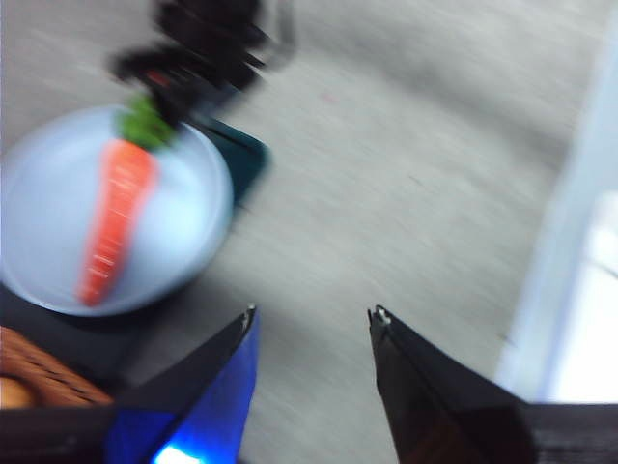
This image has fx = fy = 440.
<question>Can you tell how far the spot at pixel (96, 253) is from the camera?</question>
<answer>369 mm</answer>
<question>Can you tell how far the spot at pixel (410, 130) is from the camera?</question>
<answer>467 mm</answer>
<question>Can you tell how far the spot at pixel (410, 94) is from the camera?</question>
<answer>491 mm</answer>
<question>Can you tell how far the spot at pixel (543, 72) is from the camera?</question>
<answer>510 mm</answer>
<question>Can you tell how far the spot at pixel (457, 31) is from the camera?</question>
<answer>542 mm</answer>
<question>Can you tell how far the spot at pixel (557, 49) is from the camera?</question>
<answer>529 mm</answer>
